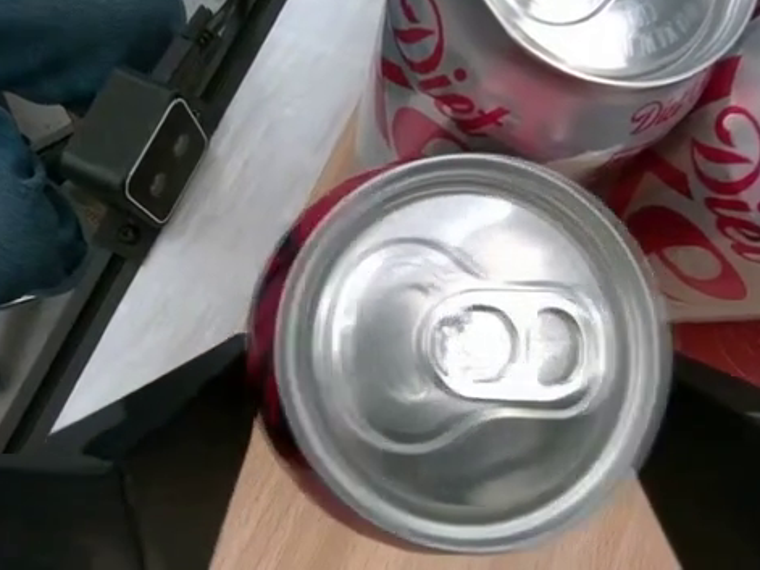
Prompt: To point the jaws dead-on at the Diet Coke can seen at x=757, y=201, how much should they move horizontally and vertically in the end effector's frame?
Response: right 5.8 cm / up 3.6 cm

